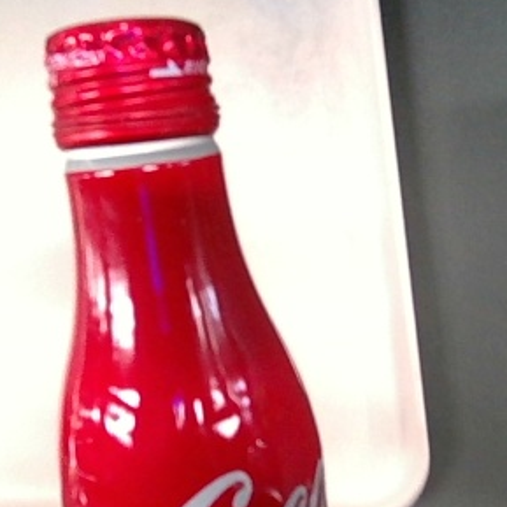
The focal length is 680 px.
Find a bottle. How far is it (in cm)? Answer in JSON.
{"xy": [192, 455], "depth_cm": 10.8}
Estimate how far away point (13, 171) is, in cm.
27.3
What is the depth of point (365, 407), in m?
0.26
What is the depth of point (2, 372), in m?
0.30
